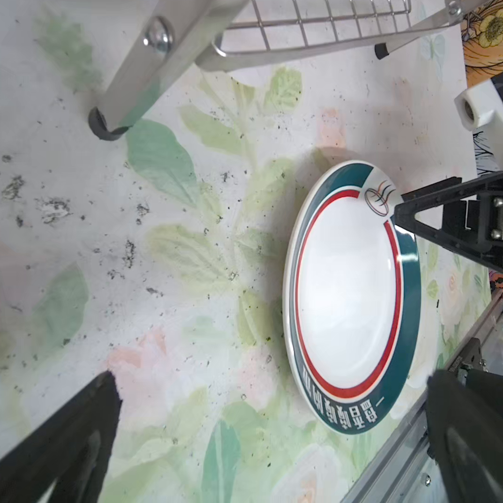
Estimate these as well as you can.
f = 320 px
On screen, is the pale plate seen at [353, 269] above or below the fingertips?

Above

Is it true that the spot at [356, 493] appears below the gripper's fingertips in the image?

Yep

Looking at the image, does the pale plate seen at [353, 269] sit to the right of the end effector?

Yep

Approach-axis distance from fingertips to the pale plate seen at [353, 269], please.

Around 0.167 meters

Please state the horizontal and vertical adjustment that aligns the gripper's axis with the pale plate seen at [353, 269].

Right 0.068 meters, down 0.081 meters

